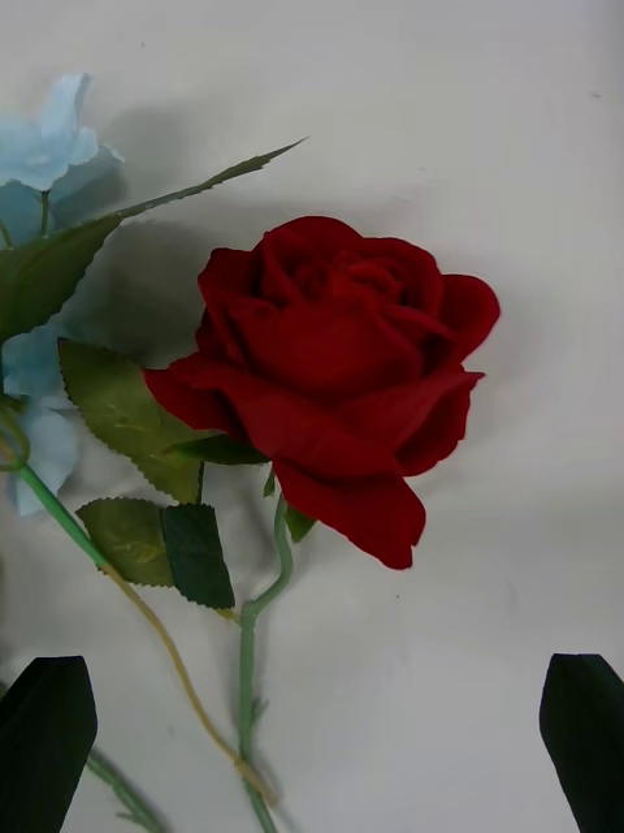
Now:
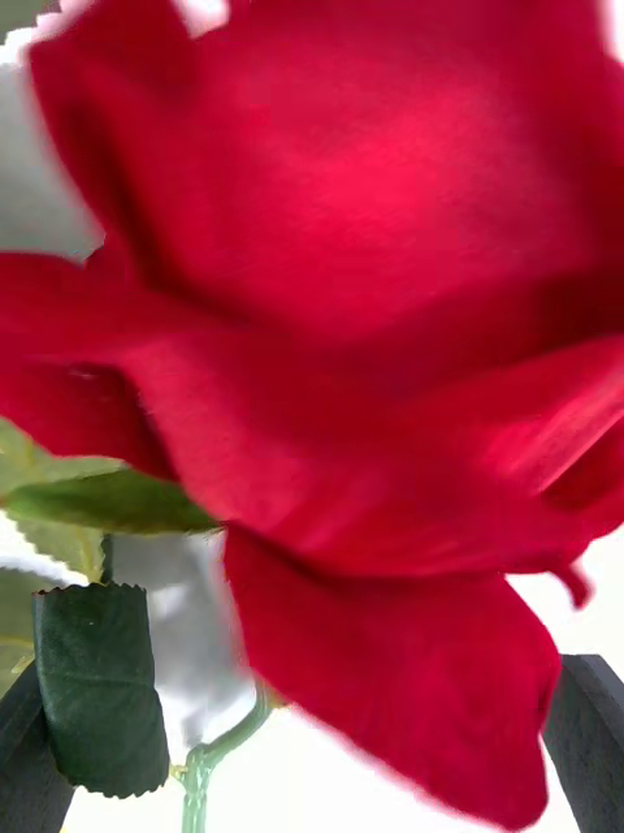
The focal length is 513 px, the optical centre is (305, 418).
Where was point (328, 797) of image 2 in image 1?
[328, 635]
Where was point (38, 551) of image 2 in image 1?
[156, 489]
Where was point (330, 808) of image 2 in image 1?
[330, 642]
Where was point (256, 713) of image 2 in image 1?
[283, 584]
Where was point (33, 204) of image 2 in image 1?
[152, 297]
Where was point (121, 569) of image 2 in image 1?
[203, 496]
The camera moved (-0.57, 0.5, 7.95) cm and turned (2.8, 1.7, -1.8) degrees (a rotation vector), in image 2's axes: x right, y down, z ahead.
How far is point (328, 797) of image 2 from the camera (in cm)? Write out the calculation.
In image 1: (328, 635)
Lens distortion: small
With the camera's turn undone = (328, 635) rotated by (-2.8, -1.7, 1.8) degrees = (306, 665)
Parallax in y = 665 - 797 = -132 px
Pixels from centre = 665 - 418 = 247 px
Depth = (focal length * move down - pixels from centre * move ahead) / parallax = (513 * 0.5 - 247 * 7.95) / (-132) = (256.5 - 1963.65) / (-132) = -1707.15 / (-132) = 12.9 cm
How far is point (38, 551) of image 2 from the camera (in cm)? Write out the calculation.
In image 1: (156, 489)
Lens distortion: small
With the camera's turn undone = (156, 489) rotated by (-2.8, -1.7, 1.8) degrees = (136, 510)
Parallax in x = 136 - 38 = 98 px
Pixels from centre = 136 - 305 = -169 px
Depth = (focal length * move right - pixels from centre * move ahead) / parallax = (513 * (-0.57) - (-169) * 7.95) / 98 = (-292.41 - (-1343.55)) / 98 = 1051.14 / 98 = 10.7 cm
